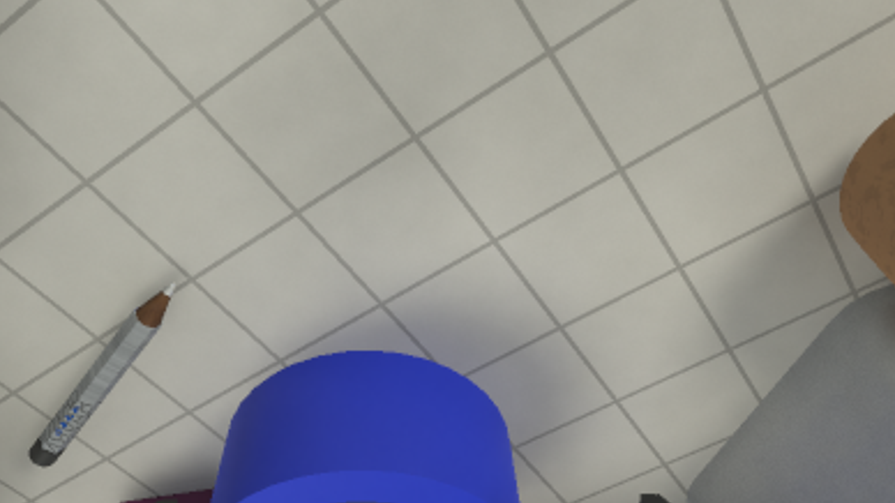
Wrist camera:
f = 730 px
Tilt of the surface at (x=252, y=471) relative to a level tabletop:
90°
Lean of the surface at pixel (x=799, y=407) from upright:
0°
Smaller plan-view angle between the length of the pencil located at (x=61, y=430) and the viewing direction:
45°
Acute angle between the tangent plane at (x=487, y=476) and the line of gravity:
0°
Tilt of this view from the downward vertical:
35°
